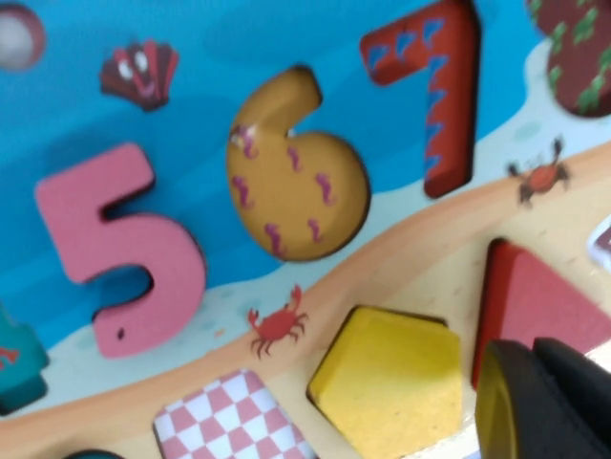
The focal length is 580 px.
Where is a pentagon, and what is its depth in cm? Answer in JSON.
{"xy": [387, 387], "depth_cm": 13.7}
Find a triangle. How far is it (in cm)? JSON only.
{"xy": [535, 301], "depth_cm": 14.1}
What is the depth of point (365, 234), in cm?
13.9
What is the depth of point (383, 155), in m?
0.14
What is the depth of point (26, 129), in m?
0.12
